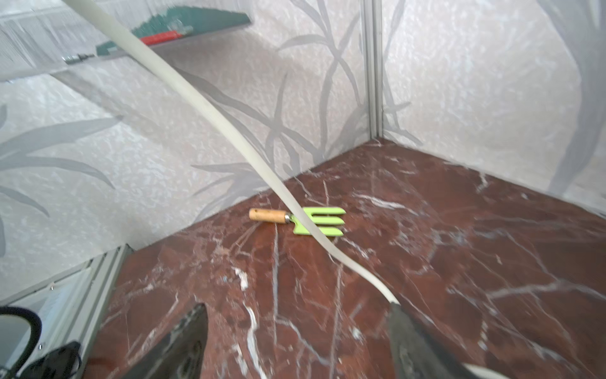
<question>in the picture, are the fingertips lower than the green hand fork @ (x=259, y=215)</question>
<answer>yes</answer>
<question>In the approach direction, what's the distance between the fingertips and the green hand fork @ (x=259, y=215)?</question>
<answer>roughly 0.300 m</answer>
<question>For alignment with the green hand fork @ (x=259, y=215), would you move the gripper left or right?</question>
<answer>left</answer>
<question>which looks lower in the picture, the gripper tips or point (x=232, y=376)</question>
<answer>point (x=232, y=376)</answer>
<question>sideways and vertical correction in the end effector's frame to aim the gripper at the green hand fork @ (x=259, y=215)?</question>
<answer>0.076 m to the left; 0.144 m down</answer>
